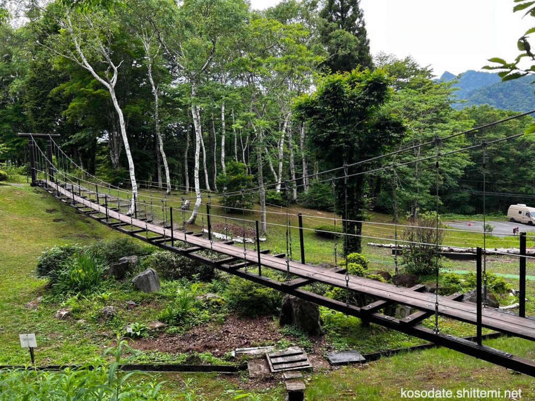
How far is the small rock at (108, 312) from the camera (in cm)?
556.2
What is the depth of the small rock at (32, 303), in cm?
596.1
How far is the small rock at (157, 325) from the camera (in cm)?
541.8
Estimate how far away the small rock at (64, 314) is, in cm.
557.0
